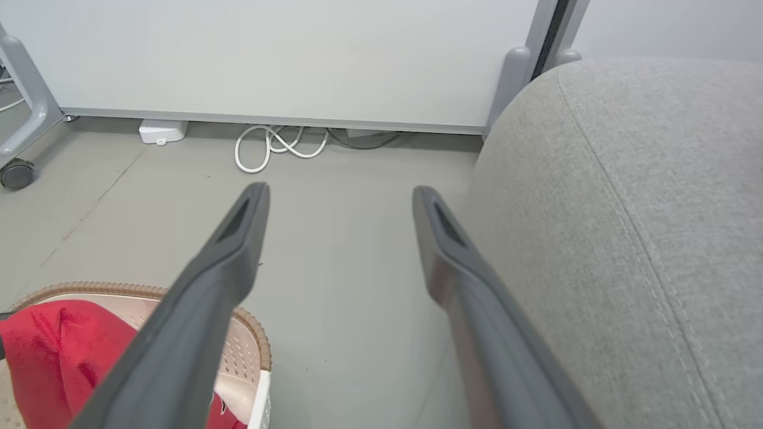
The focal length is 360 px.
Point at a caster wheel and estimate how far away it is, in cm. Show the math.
Location: (17, 174)
Edge pixels: (3, 185), (31, 163)
Span in the image = √((31 - 3)² + (185 - 163)²) = 36 px
True span ≈ 6.4 cm
Depth = focal length × true span / span in the image = 360 × 6.4 / 36 = 64.0 cm
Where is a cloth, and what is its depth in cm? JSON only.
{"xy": [641, 215], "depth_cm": 19.6}
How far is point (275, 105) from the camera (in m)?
0.713
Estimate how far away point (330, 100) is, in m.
0.692
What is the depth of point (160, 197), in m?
0.677
